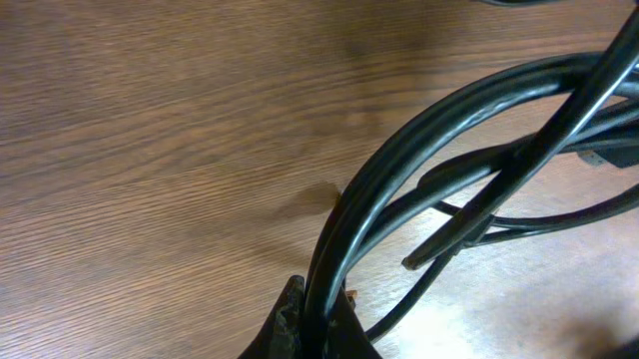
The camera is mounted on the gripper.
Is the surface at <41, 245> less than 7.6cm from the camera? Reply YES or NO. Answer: NO
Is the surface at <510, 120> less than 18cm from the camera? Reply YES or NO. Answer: NO
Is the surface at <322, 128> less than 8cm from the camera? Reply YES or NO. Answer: NO
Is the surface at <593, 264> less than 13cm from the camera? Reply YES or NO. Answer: NO
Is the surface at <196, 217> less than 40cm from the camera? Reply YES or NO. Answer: YES
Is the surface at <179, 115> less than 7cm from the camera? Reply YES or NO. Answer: NO
